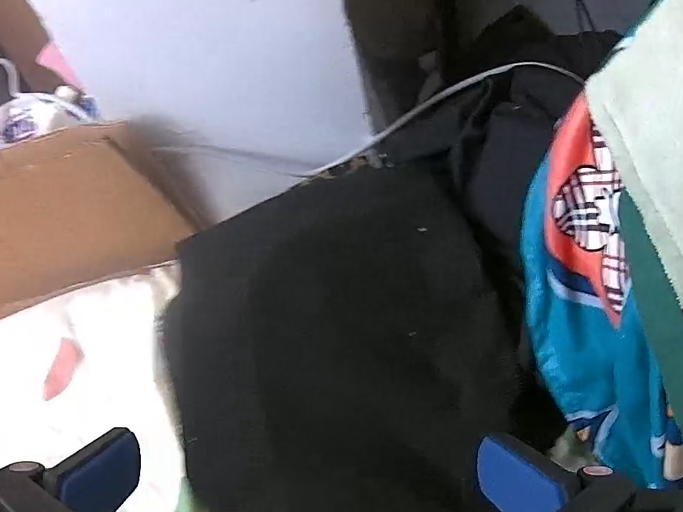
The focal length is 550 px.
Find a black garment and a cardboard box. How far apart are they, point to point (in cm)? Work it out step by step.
Black garment: pixel (338, 343), depth ≈ 40.5 cm
Cardboard box: pixel (64, 211), depth ≈ 52.2 cm
Gap across the image ≈ 30.7 cm
Depth gap = 52.2 - 40.5 = 11.7 cm
Distance = sqrt(gap across the image^2 + depth gap^2) = sqrt(30.7^2 + 11.7^2) = 32.9 cm
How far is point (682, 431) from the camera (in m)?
0.179
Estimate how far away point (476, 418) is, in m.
0.385
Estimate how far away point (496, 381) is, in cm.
38.8
